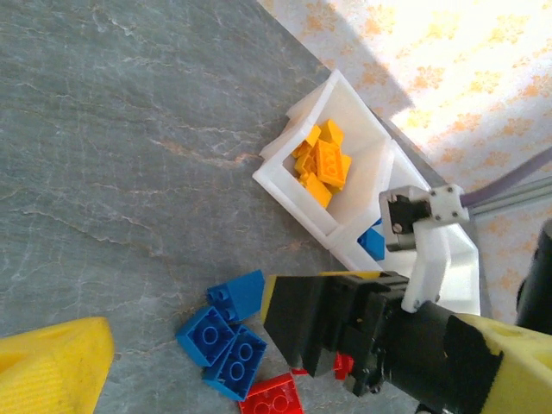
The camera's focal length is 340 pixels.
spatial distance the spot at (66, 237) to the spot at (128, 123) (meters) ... 0.112
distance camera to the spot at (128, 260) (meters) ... 0.258
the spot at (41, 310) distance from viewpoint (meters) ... 0.213
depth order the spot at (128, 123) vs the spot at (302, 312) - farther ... spot at (128, 123)
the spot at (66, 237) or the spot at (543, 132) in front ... spot at (66, 237)
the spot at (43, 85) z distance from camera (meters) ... 0.258
